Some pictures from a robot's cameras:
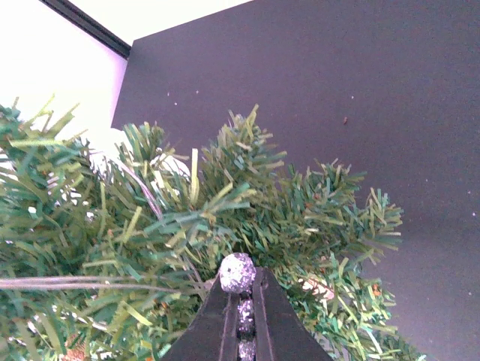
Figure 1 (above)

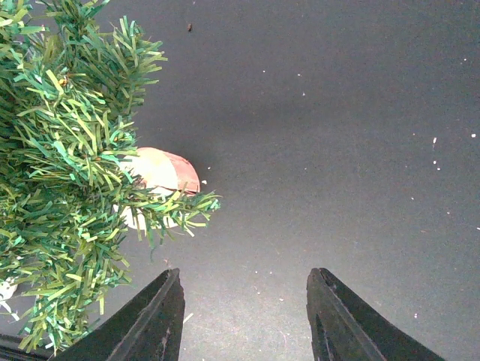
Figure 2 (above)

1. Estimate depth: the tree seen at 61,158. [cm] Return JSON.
{"answer_cm": 14.5}
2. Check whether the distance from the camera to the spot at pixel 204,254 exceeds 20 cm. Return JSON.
{"answer": true}
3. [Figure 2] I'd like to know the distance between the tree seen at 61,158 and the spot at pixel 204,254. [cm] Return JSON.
{"answer_cm": 23.6}
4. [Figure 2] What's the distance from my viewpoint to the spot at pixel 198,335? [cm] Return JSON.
{"answer_cm": 34.7}
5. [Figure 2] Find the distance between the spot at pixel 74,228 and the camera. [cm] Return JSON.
{"answer_cm": 14.8}
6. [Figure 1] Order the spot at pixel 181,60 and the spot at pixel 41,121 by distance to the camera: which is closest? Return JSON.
{"answer": "spot at pixel 41,121"}
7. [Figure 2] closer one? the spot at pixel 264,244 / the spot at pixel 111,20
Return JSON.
{"answer": "spot at pixel 264,244"}
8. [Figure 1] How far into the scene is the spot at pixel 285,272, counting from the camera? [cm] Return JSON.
{"answer_cm": 19.2}
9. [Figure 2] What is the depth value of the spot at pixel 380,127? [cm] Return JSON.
{"answer_cm": 29.4}
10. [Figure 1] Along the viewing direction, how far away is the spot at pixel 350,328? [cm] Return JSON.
{"answer_cm": 16.2}
